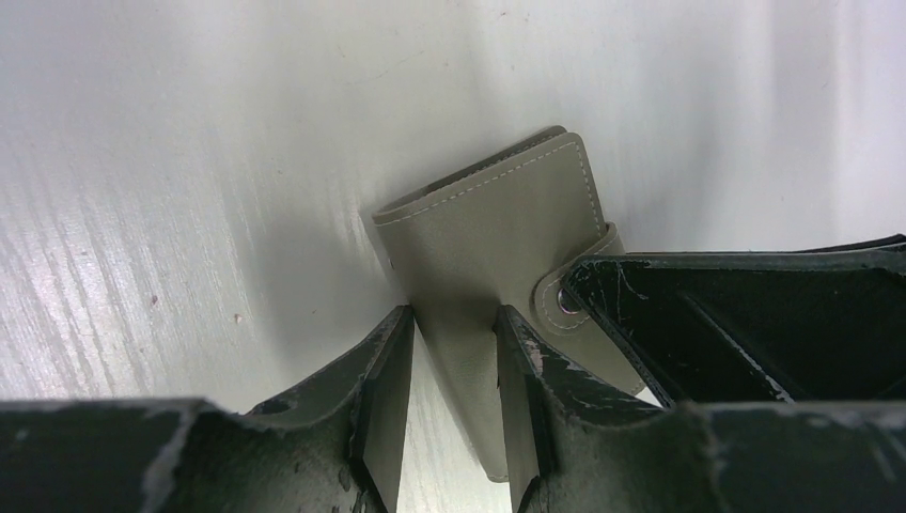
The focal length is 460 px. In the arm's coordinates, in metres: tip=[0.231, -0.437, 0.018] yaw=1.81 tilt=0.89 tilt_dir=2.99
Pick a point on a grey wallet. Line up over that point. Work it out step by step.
Grey wallet: at (485, 234)
Spot straight below the gripper: (454, 315)
Error right in the image ≈ 0.009 m
Error up in the image ≈ 0.027 m
Image right, in the arm's axes = (cos(yaw), sin(yaw)) = (cos(1.81), sin(1.81)) = (-0.237, 0.972)
Image up, in the arm's axes = (-sin(yaw), cos(yaw)) = (-0.972, -0.237)
Move = error right × image right + error up × image up = 0.009 × (-0.237, 0.972) + 0.027 × (-0.972, -0.237) = (-0.028, 0.002) m
Goal = tip + move = (0.231, -0.437) + (-0.028, 0.002) = (0.203, -0.435) m
Distance to move = √((-0.028)² + 0.002²) = 0.028 m
Lined up already (within 0.02 m)? 0.028 ≥ 0.02, so no
